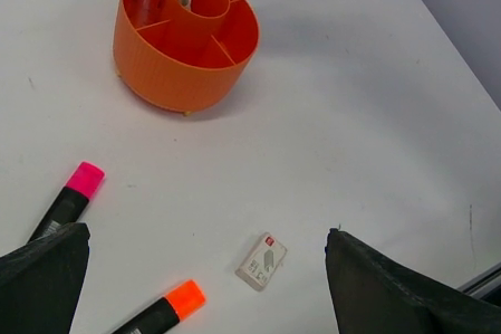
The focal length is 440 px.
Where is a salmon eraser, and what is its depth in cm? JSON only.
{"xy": [265, 256], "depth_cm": 45.9}
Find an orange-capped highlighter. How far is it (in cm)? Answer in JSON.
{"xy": [169, 311], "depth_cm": 38.7}
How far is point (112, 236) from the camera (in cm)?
41.5
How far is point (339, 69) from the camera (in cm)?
64.6
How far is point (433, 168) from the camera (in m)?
0.626
